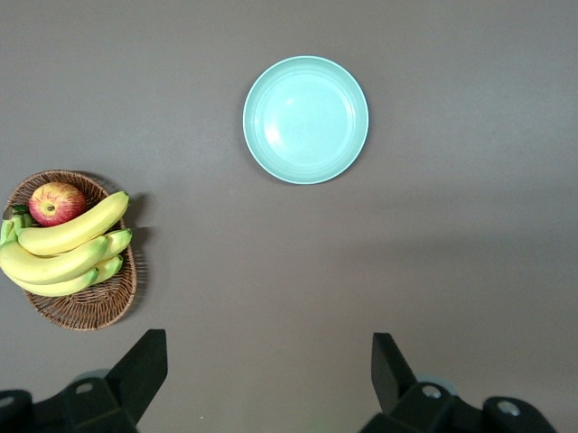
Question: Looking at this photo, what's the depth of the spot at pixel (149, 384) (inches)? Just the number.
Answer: 5

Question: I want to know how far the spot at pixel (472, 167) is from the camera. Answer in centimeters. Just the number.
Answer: 59

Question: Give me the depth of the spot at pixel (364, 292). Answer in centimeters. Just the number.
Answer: 62

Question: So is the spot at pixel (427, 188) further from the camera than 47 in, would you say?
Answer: Nope

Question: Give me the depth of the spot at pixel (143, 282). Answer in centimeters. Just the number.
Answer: 62

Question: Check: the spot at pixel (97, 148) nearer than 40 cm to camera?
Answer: Nope

